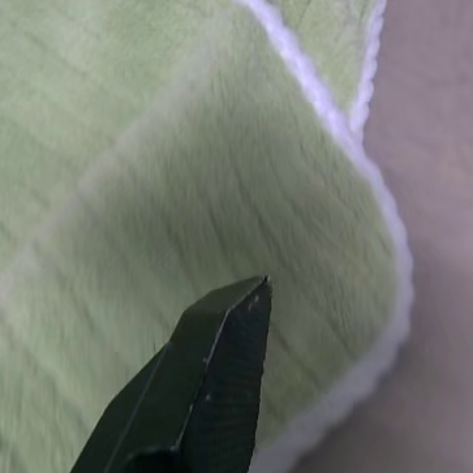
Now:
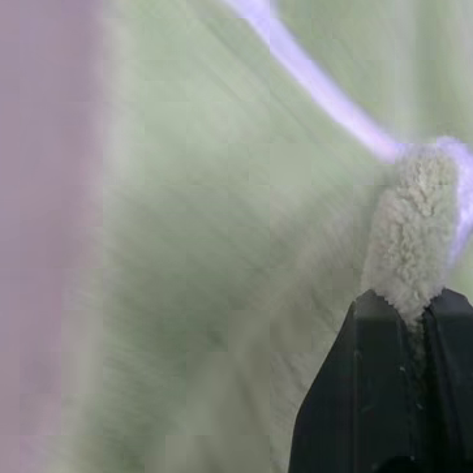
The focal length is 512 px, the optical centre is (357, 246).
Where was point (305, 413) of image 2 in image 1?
on the gripper
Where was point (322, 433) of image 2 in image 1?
on the gripper
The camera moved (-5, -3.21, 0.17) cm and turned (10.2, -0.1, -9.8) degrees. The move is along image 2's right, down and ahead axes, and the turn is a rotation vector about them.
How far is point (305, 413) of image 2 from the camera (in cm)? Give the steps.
Same point in image 1: it moves with the camera, so can't triangulate
Depth by eye ~ 6.5 cm
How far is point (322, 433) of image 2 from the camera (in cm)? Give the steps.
Same point in image 1: it moves with the camera, so can't triangulate
Depth by eye ~ 6.2 cm
